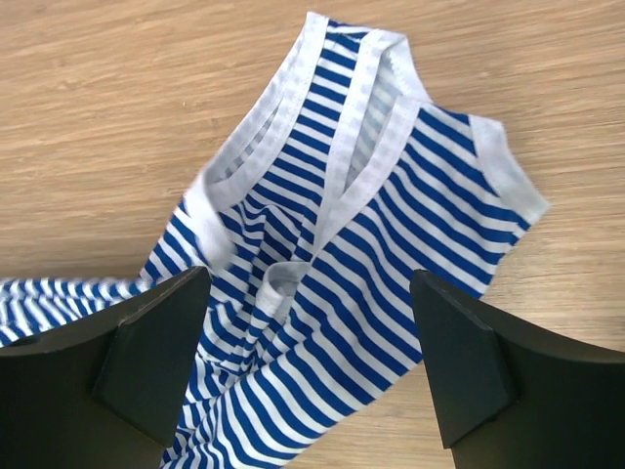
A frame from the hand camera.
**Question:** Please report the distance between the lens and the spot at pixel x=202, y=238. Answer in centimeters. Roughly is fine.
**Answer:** approx. 20 cm

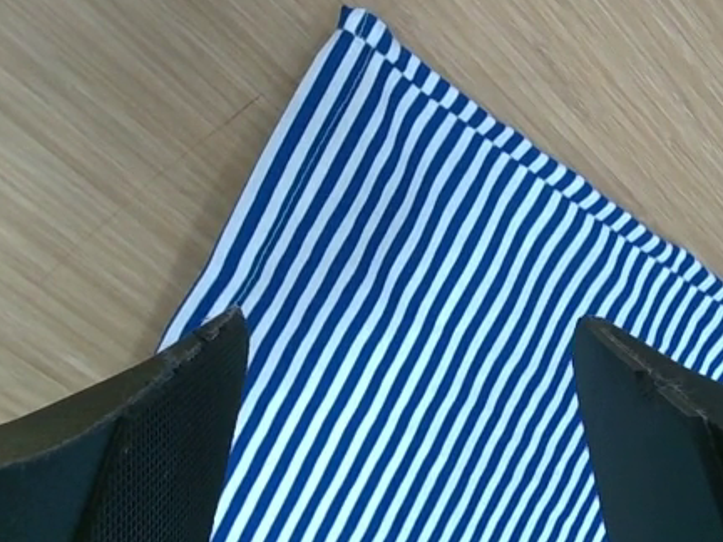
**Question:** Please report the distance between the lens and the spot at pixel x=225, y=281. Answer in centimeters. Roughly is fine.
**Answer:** approx. 25 cm

